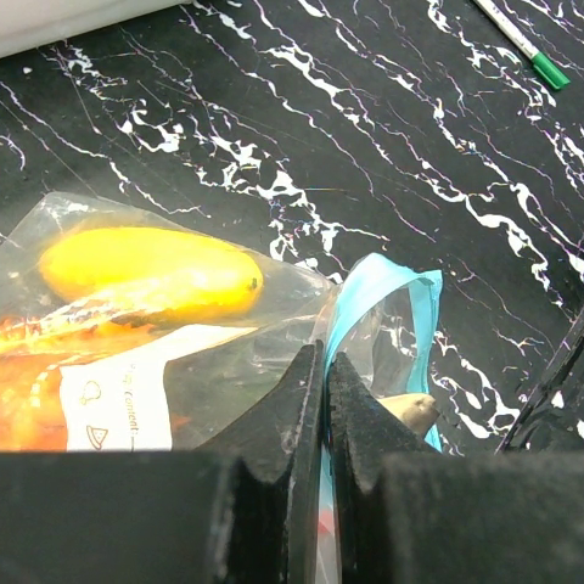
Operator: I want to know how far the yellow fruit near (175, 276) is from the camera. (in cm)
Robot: About 27.6 cm.
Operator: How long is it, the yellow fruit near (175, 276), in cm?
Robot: It's about 12.6 cm long.
